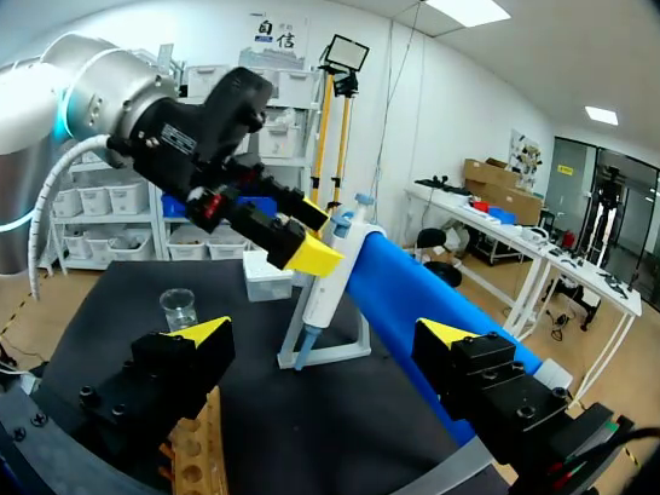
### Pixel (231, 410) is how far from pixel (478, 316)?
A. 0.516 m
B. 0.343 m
B. 0.343 m

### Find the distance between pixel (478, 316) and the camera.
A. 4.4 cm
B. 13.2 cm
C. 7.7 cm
B. 13.2 cm

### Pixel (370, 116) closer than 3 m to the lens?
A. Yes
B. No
A. Yes

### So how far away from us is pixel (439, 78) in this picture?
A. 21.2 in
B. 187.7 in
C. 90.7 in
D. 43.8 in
C. 90.7 in

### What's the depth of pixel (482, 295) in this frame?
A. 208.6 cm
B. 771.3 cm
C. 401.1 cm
A. 208.6 cm

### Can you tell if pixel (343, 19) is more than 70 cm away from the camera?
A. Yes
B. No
A. Yes

